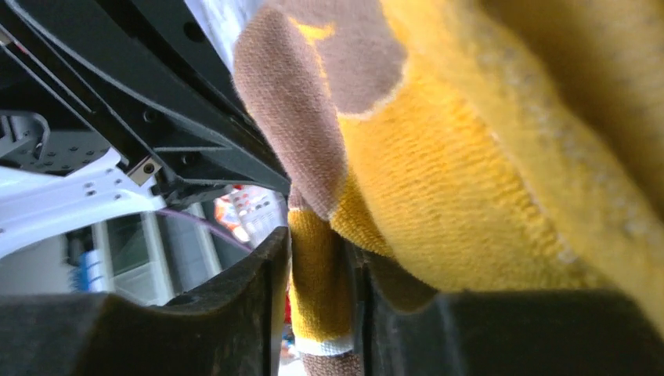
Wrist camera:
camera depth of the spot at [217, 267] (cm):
219
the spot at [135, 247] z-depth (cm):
225
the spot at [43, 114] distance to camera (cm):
22
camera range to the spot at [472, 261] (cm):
8
